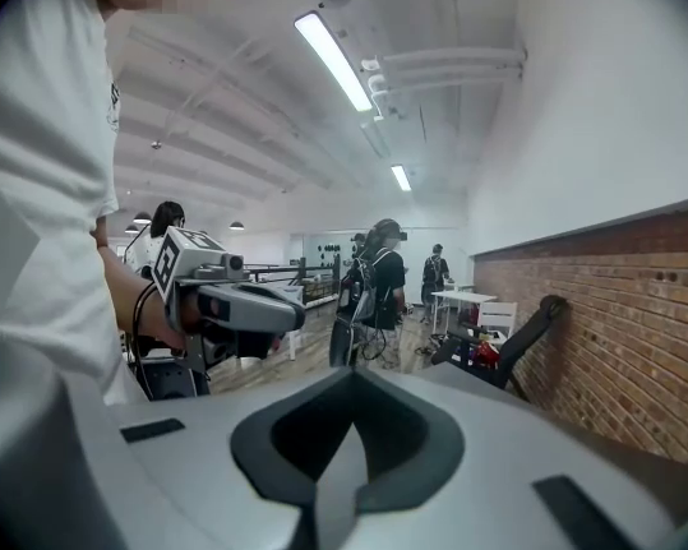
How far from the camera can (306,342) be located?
286.2 cm

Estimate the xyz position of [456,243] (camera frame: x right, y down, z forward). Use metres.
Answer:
(2.872, -0.822, 4.451)

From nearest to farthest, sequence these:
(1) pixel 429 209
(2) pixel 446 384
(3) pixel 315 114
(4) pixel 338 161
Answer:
(2) pixel 446 384, (3) pixel 315 114, (4) pixel 338 161, (1) pixel 429 209

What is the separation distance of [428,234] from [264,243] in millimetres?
5022

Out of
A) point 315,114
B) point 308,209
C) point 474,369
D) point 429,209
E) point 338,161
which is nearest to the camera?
point 474,369

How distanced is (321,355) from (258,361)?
802mm

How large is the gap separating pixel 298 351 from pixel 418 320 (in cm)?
263.1

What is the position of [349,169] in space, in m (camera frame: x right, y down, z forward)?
(0.107, -2.599, 4.366)

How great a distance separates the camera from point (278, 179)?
5395 millimetres

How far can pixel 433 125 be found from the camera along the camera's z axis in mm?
2241

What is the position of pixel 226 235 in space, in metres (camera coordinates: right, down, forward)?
(-3.967, -1.326, 5.910)

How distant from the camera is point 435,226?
4.66m

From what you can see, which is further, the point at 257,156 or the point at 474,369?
the point at 257,156

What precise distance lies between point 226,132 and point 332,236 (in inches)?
149.73

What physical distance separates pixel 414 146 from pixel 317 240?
3869 millimetres

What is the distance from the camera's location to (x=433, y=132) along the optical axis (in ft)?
7.83

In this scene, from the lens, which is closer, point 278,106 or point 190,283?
point 190,283

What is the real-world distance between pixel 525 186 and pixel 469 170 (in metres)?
2.61

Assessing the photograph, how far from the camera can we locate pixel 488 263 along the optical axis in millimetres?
2889

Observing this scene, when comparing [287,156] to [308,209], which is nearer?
[287,156]

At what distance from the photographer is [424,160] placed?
10.780 ft

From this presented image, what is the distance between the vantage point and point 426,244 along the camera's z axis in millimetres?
4800

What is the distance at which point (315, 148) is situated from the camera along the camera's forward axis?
3360mm
